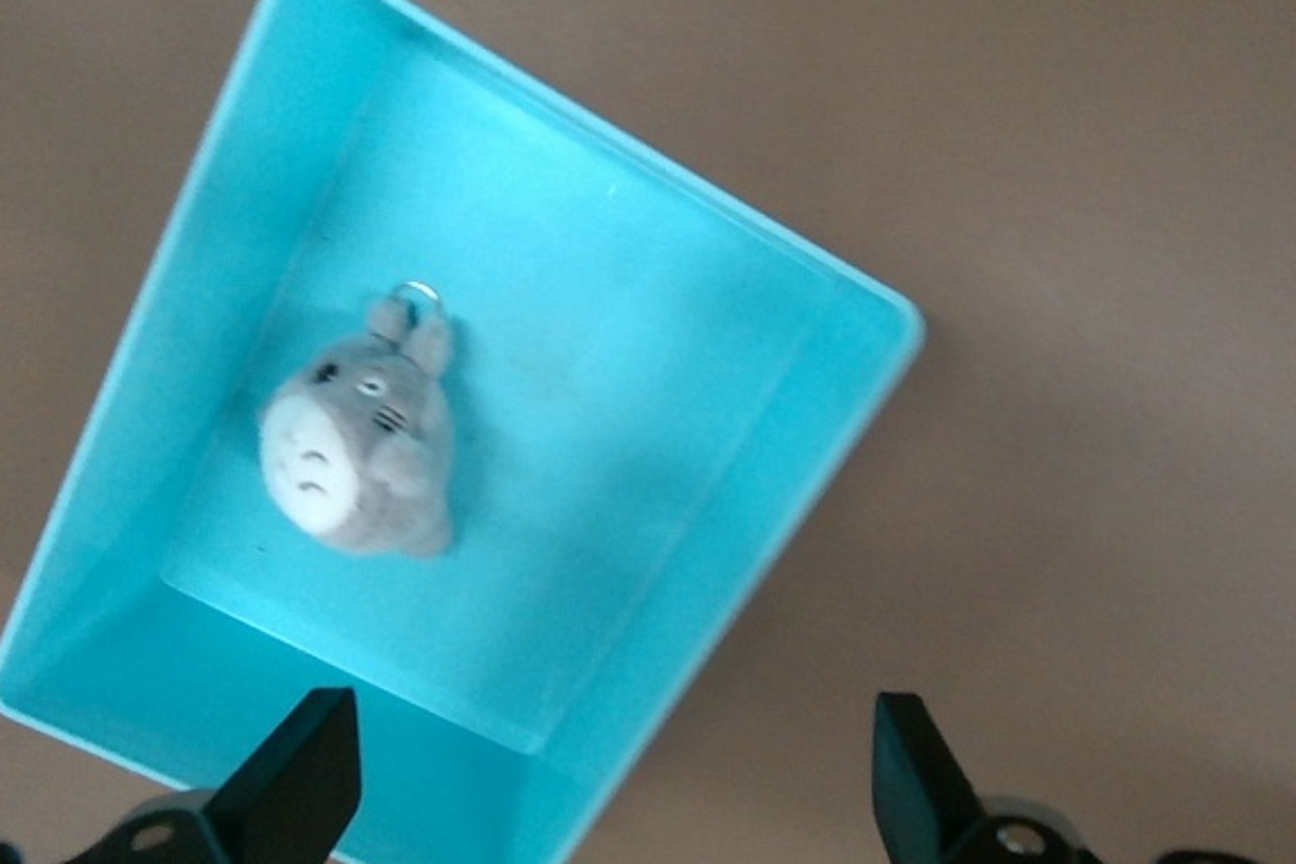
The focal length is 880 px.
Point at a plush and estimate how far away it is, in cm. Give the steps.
Pixel: (357, 454)
Edge pixels: (355, 337), (355, 553)
Apparent size = 553 - 337 = 216 px
True size ≈ 9.2 cm
Distance from the camera = focal length · true size / apparent size = 880 · 9.2 / 216 = 37.5 cm
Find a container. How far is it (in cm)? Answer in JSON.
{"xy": [619, 422], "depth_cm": 41.9}
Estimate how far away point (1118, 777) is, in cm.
48.1
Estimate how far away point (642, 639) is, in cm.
41.2
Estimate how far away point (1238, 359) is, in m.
0.41
